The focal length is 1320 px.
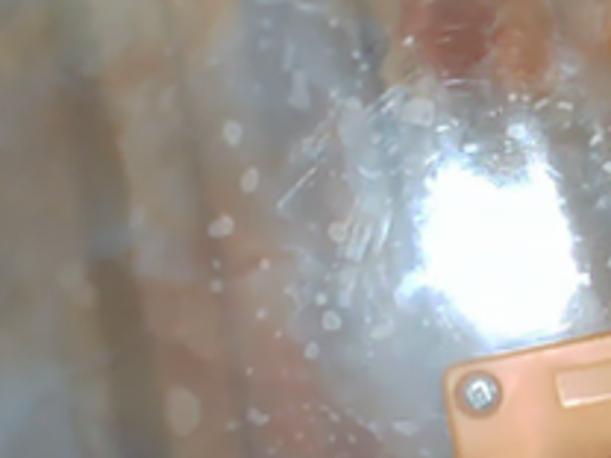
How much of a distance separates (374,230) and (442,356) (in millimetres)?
33

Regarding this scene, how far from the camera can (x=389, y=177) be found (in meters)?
0.312

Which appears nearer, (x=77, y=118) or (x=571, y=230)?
(x=571, y=230)

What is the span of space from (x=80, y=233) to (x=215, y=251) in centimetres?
3.2

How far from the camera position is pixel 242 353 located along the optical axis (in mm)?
313

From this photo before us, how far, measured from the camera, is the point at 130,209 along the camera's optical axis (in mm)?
322

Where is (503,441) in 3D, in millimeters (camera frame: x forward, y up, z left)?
(237, -38, -36)

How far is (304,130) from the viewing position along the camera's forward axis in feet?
1.040

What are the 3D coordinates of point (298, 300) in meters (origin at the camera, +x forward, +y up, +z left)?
(0.312, -0.017, 0.002)

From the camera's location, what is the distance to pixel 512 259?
1.000ft

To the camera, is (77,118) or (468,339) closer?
(468,339)

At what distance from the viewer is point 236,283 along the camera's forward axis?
1.034 feet

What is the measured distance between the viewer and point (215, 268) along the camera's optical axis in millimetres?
316

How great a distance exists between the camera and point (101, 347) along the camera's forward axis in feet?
1.046

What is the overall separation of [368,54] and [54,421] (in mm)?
112

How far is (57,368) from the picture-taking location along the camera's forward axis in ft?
1.049

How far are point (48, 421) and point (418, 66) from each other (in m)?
0.119

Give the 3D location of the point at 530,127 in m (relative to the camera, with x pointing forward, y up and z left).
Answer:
(0.308, 0.024, -0.053)

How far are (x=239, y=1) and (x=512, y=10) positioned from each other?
6.6 cm

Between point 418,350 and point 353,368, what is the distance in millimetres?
15
